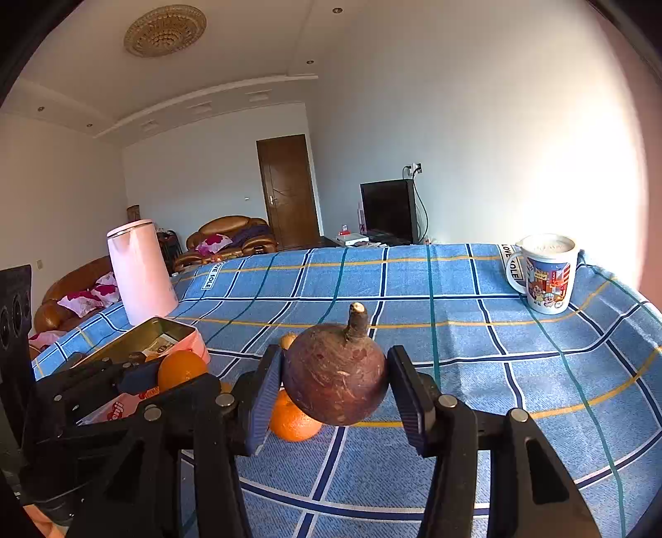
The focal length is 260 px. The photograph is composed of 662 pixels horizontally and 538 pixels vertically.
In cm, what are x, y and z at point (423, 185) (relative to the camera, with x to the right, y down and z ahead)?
(61.1, -68.6, 157.9)

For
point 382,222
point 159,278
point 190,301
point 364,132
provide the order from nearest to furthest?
point 159,278 < point 190,301 < point 382,222 < point 364,132

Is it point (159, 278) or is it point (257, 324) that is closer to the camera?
point (257, 324)

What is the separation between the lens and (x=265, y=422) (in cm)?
8.0

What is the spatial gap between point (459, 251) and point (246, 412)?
16.84 inches

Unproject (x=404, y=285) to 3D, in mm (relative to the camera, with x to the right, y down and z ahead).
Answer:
(114, 1, 399)

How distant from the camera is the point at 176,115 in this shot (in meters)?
2.823

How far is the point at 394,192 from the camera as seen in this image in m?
1.642

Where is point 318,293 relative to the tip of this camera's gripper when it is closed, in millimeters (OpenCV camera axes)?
(-28, -23, 303)

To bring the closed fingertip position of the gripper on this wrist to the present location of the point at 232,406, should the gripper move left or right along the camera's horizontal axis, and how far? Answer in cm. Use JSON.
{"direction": "left", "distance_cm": 3.4}

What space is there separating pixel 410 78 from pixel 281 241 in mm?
3576

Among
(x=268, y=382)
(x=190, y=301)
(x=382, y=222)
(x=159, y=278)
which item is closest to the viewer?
(x=268, y=382)

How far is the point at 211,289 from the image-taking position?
0.517 metres

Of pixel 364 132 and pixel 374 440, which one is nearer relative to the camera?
pixel 374 440

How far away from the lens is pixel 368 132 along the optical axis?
2.064 meters

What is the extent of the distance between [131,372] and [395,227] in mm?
1814

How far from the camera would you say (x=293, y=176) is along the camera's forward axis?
165.35 inches

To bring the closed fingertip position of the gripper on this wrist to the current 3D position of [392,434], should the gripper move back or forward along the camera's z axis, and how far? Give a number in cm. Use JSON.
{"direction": "forward", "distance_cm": 3.8}

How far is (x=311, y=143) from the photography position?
399.9 centimetres

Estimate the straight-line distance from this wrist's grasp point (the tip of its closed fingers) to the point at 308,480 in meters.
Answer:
0.103

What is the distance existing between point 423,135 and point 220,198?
3.537m

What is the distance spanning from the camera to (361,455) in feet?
0.512

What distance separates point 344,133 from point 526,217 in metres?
2.368

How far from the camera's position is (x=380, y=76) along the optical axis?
153.9 cm

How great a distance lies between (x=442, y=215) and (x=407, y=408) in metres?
1.623

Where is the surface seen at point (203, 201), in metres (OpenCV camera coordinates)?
(-2.212, -1.414, 3.750)

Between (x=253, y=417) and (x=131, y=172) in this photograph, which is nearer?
(x=253, y=417)
